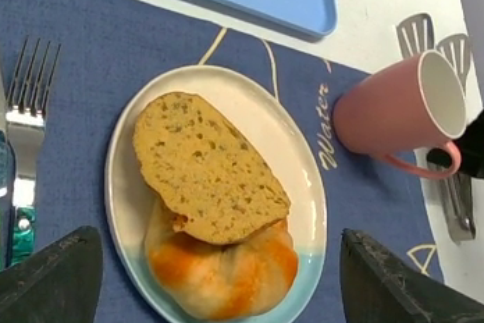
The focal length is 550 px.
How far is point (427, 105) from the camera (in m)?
0.496
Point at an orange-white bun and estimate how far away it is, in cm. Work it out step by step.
Pixel: (221, 265)
Edges: (146, 259), (295, 278)
Size in the image = sqrt((295 - 146)**2 + (278 - 259)**2) = 150 px
True size ~ 10.2 cm
Depth = focal length * true size / size in the image = 550 * 10.2 / 150 = 37.4 cm
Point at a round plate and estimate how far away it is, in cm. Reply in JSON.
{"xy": [309, 188], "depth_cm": 47.5}
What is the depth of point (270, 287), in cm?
36.0
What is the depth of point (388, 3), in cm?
66.9
